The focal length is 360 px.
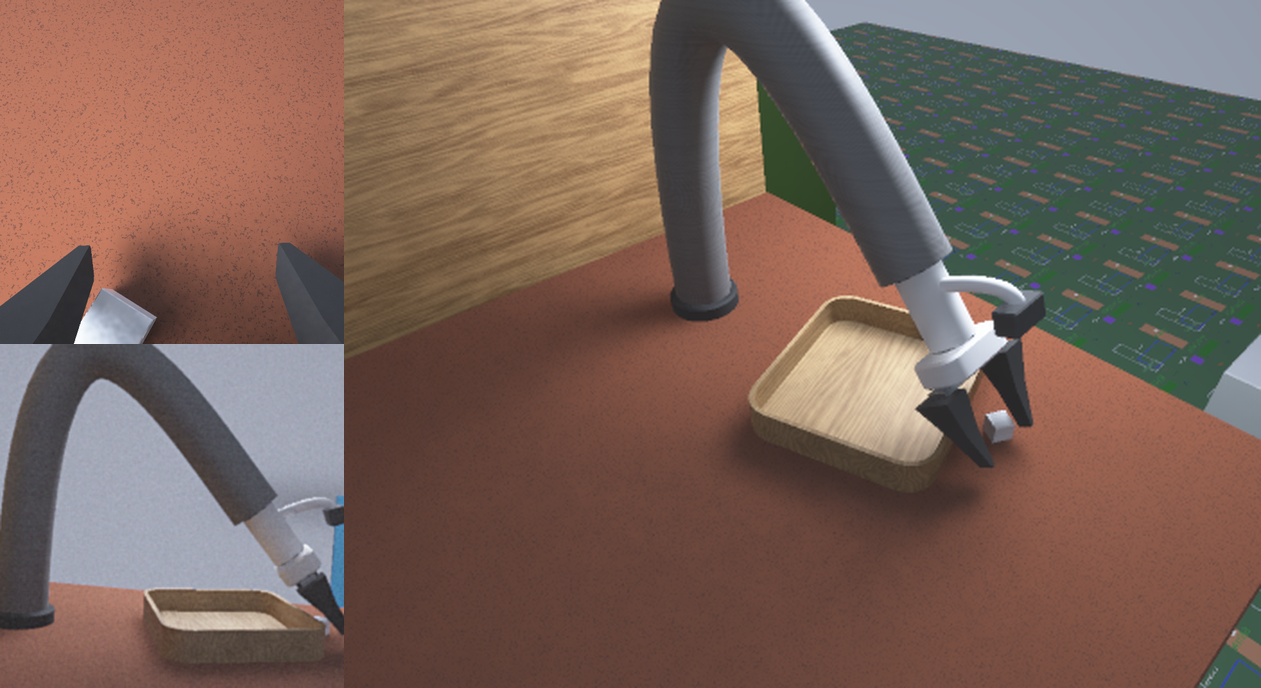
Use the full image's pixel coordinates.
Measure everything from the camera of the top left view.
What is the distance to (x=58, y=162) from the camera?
0.549ft

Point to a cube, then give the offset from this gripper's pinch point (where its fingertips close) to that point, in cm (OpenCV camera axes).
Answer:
(114, 321), offset (-2.4, 1.9, -0.7)

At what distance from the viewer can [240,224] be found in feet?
0.509

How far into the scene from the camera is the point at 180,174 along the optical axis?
0.164 metres

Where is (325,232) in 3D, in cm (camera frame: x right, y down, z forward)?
(6.6, 2.6, 15.3)

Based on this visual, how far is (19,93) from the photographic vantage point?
180mm

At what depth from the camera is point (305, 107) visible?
0.174 m

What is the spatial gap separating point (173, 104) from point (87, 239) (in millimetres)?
75

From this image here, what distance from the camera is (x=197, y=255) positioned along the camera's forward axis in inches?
5.95

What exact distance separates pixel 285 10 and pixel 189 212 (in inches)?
4.91

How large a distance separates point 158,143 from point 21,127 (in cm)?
6.7

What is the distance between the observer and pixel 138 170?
0.541 feet

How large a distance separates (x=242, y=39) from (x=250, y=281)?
4.83 inches

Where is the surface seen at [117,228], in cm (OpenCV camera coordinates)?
(-2.4, 2.4, 15.6)

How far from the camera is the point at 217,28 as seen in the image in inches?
7.50
